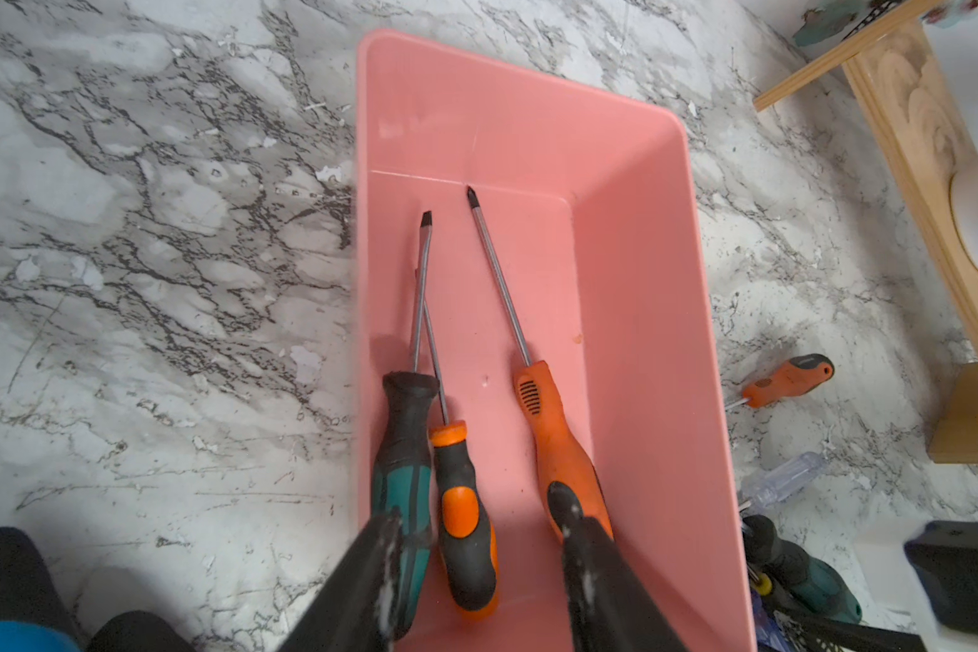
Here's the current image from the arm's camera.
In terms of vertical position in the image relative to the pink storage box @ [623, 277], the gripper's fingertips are further down.
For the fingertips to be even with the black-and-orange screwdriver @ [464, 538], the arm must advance 6 cm.
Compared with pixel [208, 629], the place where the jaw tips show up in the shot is higher.
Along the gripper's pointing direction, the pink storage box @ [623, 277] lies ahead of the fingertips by 15 cm.
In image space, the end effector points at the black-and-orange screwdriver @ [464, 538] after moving down.
